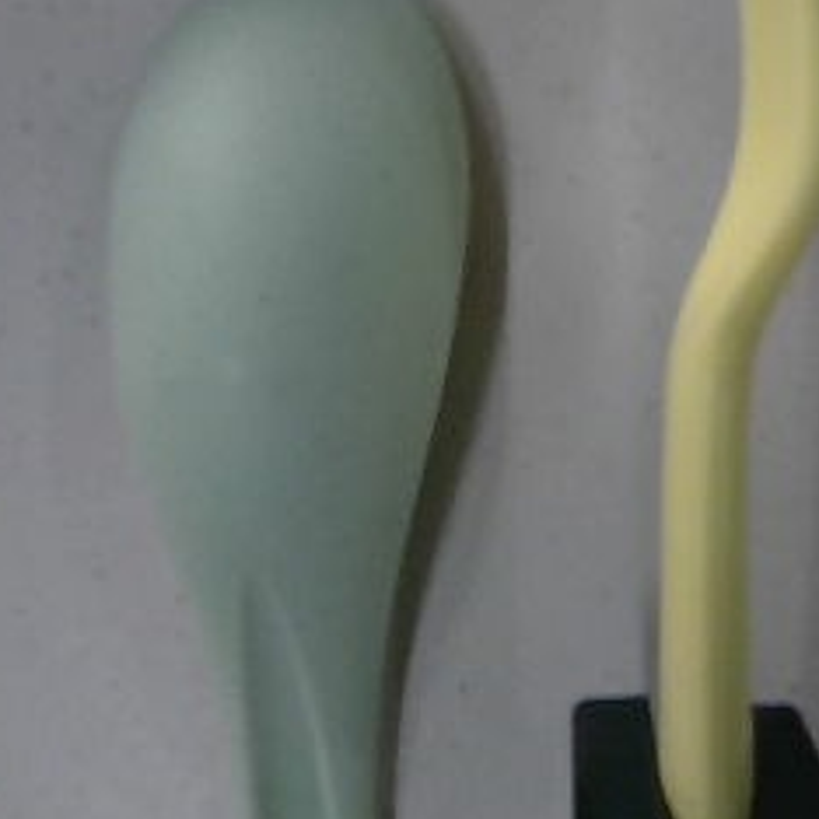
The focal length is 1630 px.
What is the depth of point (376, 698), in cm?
16.0
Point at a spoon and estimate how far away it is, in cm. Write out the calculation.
Position in the image: (292, 155)
Edge pixels: (129, 432), (421, 467)
Size in the image = sqrt((421 - 129)^2 + (467 - 432)^2) = 294 px
Physical size ≈ 2.7 cm
Depth = focal length * physical size / size in the image = 1630 * 2.7 / 294 = 15.0 cm
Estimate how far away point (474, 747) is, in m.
0.163
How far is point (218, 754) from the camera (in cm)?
16.9
